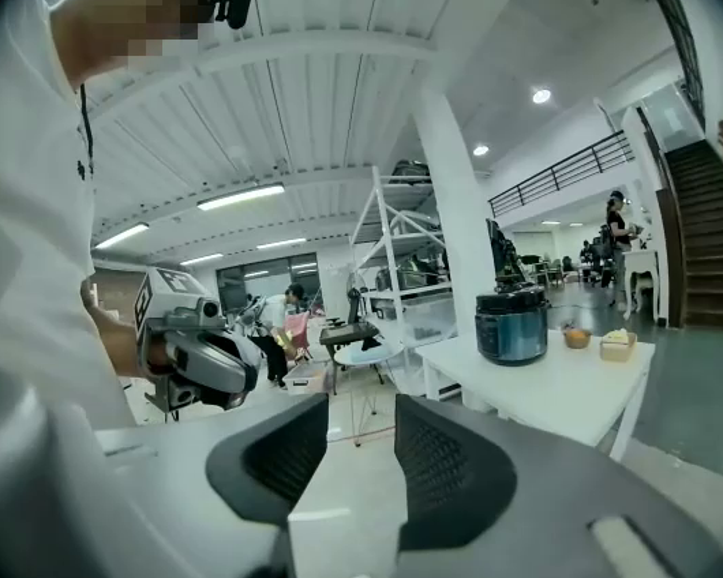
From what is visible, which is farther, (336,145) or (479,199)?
(336,145)

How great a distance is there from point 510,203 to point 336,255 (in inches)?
255.62

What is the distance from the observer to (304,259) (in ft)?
18.295

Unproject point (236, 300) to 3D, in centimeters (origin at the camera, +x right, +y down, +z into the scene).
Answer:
(-355.2, 30.9, 535.7)

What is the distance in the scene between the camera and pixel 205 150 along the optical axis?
1767mm

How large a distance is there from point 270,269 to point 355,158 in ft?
12.841

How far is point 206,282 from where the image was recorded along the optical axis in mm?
5151

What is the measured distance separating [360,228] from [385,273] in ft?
2.487

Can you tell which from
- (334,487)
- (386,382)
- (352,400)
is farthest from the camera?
(386,382)

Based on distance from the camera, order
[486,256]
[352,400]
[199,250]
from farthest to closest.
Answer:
[199,250]
[352,400]
[486,256]

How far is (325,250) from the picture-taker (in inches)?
222.35

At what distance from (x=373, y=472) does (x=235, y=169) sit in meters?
3.494

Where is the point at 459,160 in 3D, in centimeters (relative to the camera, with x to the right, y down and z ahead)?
(73.3, -98.4, 134.0)

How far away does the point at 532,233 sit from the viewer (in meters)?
6.157

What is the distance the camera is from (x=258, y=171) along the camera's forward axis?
247.5 centimetres

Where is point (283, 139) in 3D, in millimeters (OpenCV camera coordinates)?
(-899, -1720, 2007)

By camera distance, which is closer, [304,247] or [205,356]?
[205,356]

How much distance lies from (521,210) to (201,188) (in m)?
8.717

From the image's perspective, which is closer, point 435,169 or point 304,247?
point 435,169

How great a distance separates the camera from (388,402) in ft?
5.858

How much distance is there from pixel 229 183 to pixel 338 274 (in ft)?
11.731

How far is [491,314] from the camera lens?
0.607 m

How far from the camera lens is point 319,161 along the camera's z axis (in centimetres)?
259.3
